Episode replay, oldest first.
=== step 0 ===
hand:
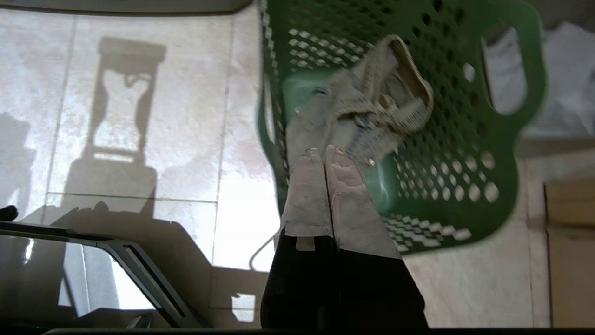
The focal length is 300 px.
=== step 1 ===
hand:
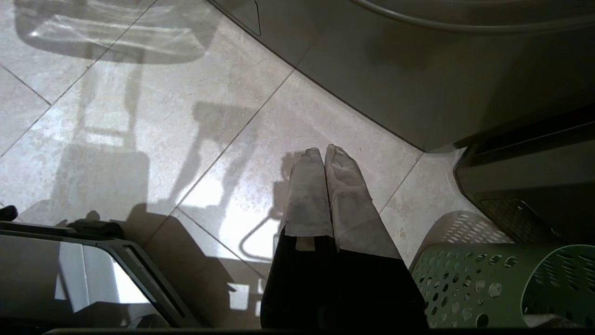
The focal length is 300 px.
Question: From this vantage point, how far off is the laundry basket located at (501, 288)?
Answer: 349 mm

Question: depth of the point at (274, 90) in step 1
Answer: 657 mm

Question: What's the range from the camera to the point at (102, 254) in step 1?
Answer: 357 mm

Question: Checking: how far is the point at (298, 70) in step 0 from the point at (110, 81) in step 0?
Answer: 417 mm

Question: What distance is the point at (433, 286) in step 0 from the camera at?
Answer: 642 mm

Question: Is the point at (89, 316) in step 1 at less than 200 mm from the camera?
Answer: nope

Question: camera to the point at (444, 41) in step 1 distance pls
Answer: 347 mm

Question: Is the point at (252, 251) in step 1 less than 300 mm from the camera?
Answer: nope

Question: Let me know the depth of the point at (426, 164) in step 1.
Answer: 659 mm

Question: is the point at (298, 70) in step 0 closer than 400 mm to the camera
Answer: nope

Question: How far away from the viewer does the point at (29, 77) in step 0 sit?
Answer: 644 mm

